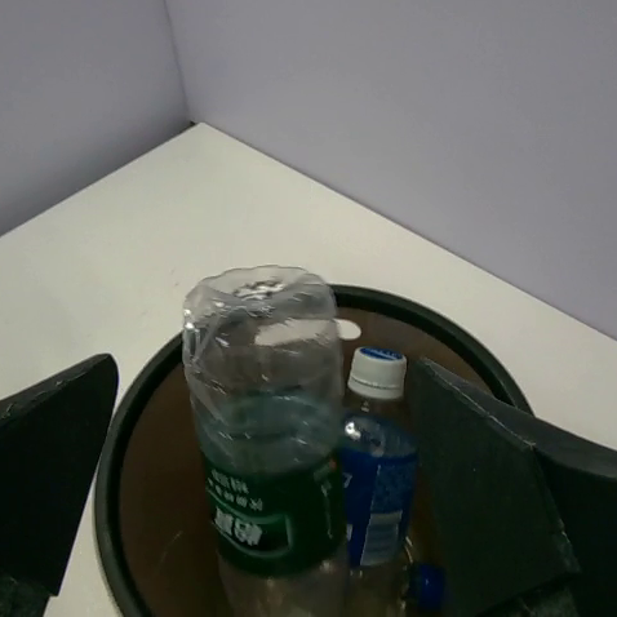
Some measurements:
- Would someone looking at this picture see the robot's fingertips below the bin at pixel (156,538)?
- no
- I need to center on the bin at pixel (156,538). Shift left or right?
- left
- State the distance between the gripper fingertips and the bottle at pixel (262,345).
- 5.8 cm
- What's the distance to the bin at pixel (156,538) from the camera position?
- 23.6 cm
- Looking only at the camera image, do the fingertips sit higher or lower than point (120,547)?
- higher
